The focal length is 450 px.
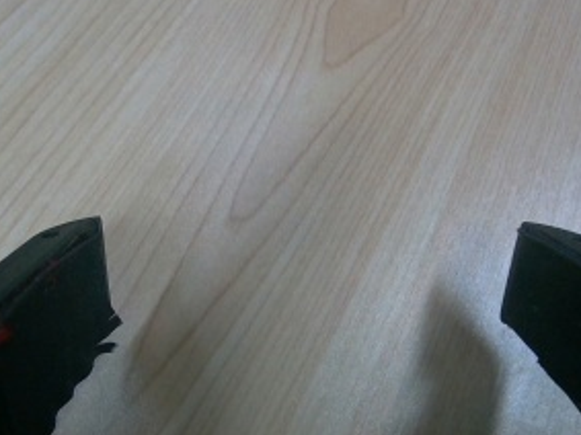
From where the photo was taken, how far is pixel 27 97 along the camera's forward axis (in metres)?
0.13

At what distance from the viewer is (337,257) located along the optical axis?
11.3 centimetres

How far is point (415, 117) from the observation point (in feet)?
0.43

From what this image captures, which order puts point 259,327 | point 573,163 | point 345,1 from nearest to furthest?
point 259,327 → point 573,163 → point 345,1

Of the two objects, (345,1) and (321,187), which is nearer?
(321,187)

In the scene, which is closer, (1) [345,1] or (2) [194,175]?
(2) [194,175]

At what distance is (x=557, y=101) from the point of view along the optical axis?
13.5cm

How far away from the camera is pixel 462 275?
11.2cm

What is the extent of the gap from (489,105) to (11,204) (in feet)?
0.46

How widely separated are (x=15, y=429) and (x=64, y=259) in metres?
0.03

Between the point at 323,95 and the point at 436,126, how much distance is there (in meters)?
0.03

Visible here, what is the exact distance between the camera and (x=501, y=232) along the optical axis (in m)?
0.12

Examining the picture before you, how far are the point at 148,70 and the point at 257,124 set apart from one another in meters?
0.04

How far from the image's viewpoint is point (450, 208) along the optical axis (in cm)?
12.0

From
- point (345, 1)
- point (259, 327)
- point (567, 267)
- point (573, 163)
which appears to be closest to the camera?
point (567, 267)

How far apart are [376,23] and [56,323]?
130 millimetres

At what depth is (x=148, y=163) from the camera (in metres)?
0.12

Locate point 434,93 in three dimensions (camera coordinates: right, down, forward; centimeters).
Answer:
(4.3, -3.7, 13.6)

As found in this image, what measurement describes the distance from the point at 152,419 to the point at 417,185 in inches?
3.47

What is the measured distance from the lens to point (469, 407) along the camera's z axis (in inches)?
3.92

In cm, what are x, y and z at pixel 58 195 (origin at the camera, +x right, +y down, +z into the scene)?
(-6.4, -0.6, 12.0)

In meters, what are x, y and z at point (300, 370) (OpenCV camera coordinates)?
(0.002, 0.035, 0.102)
